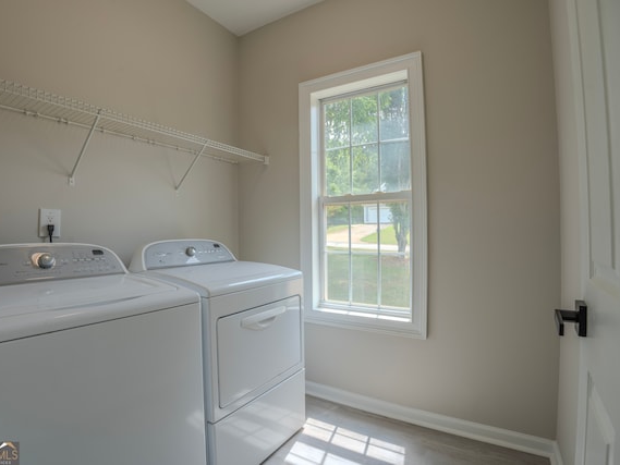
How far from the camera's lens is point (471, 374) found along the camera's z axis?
5.71ft

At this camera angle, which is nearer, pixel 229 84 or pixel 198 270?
pixel 198 270

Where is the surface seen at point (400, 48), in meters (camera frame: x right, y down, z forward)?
(0.55, -1.13, 1.90)

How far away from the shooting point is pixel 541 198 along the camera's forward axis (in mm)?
1577

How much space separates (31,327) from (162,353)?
1.31 feet

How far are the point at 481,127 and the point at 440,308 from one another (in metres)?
1.04

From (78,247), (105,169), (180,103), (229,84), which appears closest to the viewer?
(78,247)

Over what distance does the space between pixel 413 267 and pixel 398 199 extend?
44 cm

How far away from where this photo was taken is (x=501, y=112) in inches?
65.1

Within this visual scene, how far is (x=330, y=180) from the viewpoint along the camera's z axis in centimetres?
226

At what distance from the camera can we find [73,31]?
149 cm

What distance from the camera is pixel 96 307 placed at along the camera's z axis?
91 cm

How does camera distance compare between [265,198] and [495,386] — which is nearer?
[495,386]

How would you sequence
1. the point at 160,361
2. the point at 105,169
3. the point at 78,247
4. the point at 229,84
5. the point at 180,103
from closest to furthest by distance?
the point at 160,361 < the point at 78,247 < the point at 105,169 < the point at 180,103 < the point at 229,84

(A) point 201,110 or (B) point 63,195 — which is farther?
(A) point 201,110

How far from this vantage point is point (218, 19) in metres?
2.28

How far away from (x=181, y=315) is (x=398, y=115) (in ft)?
5.71

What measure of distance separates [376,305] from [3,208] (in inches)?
80.4

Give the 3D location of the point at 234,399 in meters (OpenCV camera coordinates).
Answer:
(-0.34, 0.74, 1.34)

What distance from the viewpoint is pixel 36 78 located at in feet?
4.46

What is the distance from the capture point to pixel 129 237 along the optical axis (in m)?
1.74

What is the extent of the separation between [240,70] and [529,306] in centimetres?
258

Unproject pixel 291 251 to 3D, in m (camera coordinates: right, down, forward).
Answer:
(-0.14, 0.14, 2.28)
